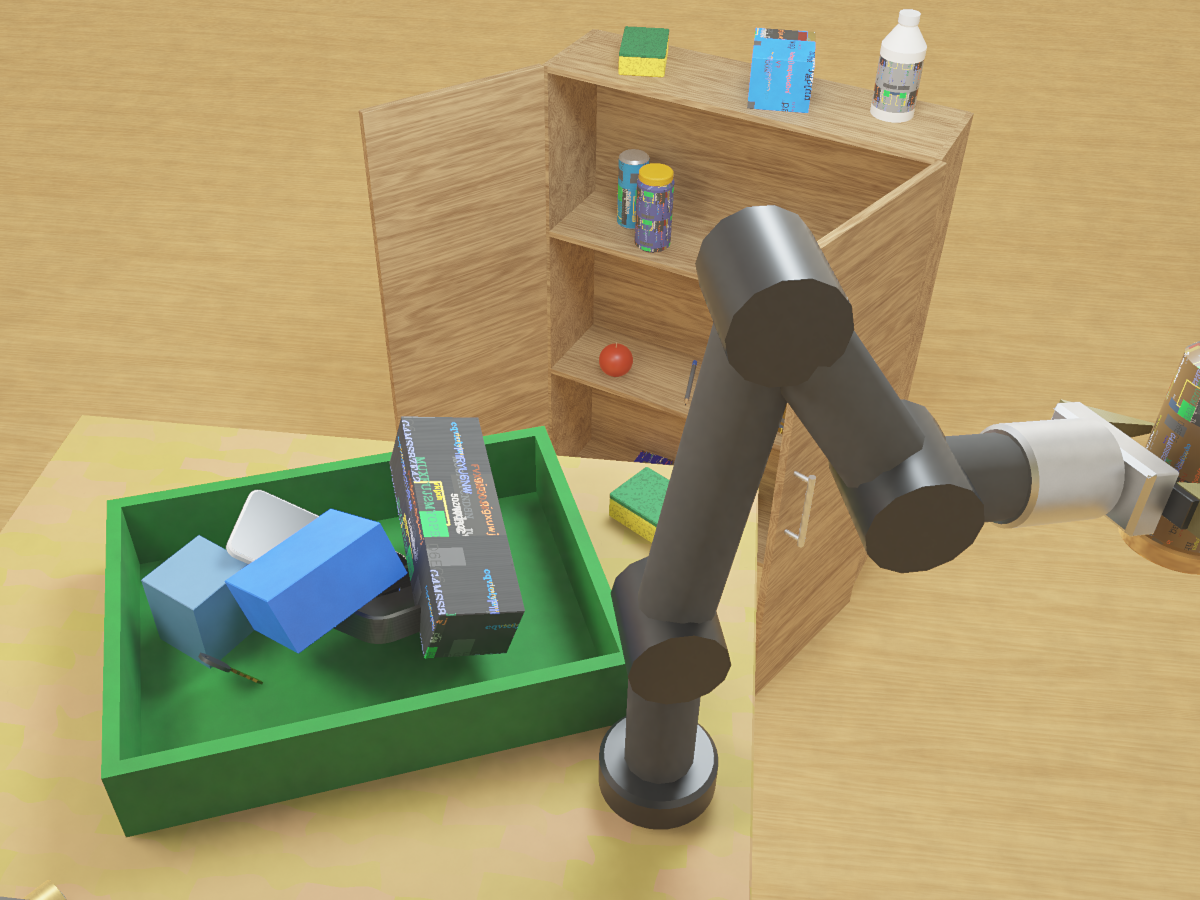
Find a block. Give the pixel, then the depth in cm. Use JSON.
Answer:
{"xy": [197, 601], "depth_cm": 98.5}

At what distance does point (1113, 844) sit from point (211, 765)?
158.5 centimetres

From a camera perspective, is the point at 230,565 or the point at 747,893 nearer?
the point at 747,893

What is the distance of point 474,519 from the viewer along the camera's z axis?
1006 millimetres

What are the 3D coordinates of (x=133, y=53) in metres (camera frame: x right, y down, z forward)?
(-1.630, -1.386, 4.252)

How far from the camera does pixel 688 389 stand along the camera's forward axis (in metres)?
2.308

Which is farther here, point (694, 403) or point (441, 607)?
point (441, 607)

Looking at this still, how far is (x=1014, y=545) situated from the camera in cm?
246.3

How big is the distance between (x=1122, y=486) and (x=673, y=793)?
1.274 ft

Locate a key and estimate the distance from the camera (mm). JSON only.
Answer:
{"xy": [225, 667], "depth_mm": 987}

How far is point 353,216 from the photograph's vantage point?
342.0cm

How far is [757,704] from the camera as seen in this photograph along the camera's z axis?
214.7 centimetres

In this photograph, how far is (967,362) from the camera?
294.0 centimetres

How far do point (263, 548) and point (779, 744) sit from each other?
128.3cm

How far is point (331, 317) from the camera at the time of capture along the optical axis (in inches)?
119.61

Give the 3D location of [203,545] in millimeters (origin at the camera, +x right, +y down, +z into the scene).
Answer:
(-337, 81, 1034)

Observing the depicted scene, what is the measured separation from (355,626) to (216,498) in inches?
8.50

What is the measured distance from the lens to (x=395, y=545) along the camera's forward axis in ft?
3.748

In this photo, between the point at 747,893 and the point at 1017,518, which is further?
the point at 747,893
